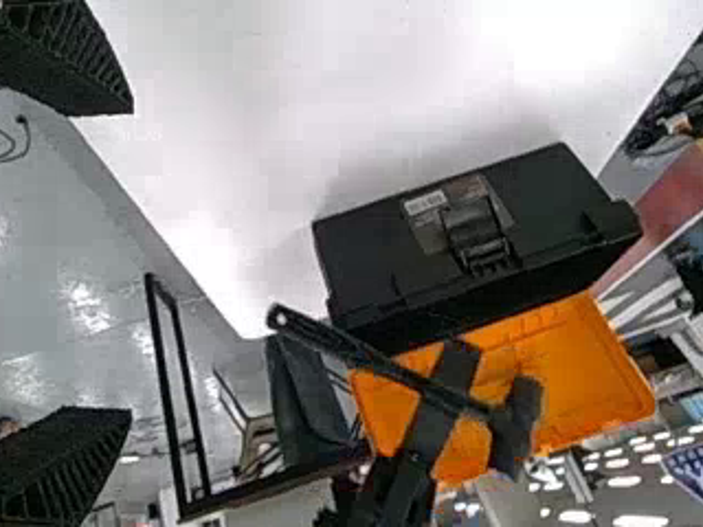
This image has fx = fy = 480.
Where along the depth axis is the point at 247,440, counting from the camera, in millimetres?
It's 3437 millimetres away.
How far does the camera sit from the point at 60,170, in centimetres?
Close to 129.1 centimetres.
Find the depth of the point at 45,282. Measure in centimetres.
It's 172.6 centimetres away.
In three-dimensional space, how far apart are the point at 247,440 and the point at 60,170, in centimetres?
Just about 265.7 centimetres.
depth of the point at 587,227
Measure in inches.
Around 21.3 inches.
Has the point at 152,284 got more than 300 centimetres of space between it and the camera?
no
